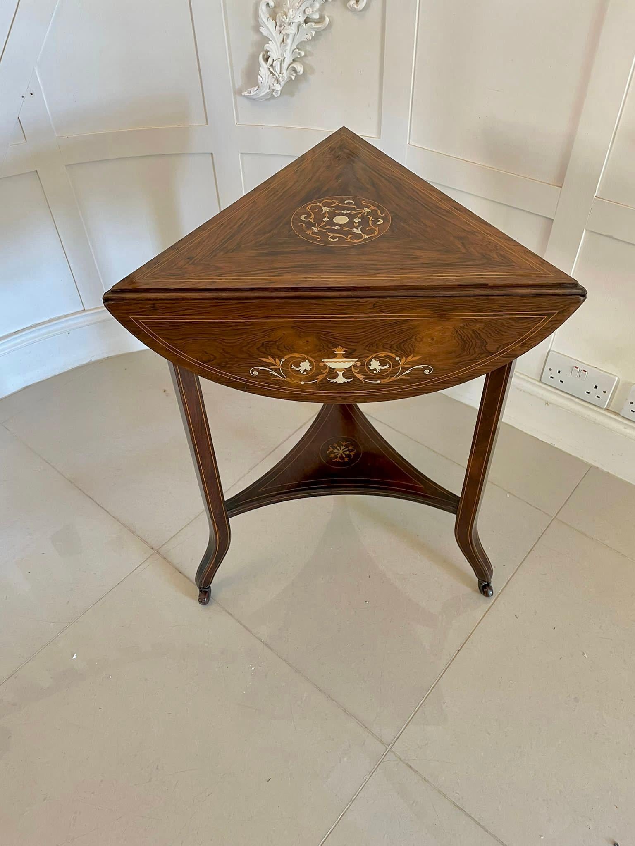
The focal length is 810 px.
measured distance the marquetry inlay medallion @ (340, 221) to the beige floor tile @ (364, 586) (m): 0.6
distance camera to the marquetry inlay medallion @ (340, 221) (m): 1.1
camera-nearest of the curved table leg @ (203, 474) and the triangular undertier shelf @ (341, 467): curved table leg
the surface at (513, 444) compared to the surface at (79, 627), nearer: surface at (79, 627)
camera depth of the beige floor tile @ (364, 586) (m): 1.4
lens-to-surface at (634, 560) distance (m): 1.4
